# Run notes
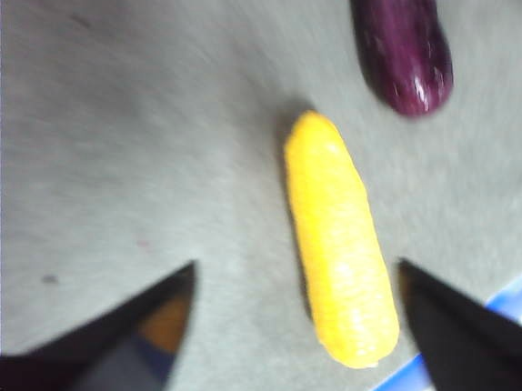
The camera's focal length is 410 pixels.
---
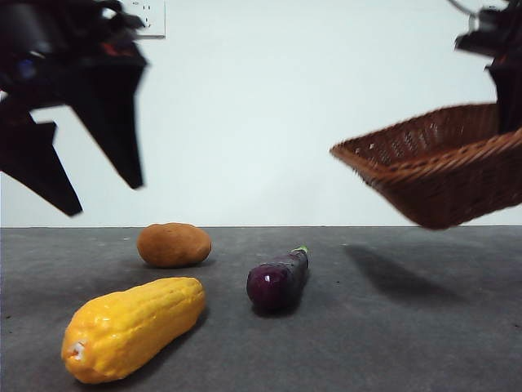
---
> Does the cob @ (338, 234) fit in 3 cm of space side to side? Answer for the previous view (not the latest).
No
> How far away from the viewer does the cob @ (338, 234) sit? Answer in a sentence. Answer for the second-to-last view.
I'd say 20.5 cm.
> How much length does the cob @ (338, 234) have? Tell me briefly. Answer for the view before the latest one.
close to 13.5 cm
